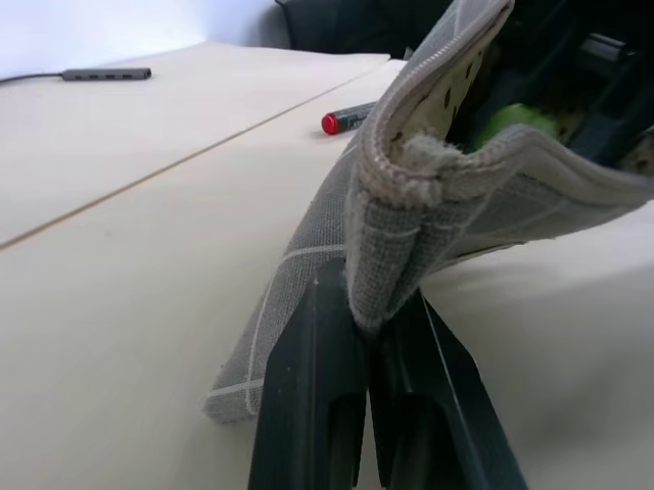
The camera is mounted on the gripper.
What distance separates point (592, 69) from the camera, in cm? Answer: approx. 11.2 cm
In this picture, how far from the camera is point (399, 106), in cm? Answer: approx. 6.5 cm
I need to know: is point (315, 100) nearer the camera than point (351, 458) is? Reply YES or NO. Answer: NO
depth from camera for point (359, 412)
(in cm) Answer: approx. 5.9 cm
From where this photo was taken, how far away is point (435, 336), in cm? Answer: approx. 6.5 cm
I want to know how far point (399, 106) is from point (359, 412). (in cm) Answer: approx. 4.8 cm
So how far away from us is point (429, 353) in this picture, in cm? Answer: approx. 6.2 cm
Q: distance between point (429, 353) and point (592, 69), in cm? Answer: approx. 10.3 cm
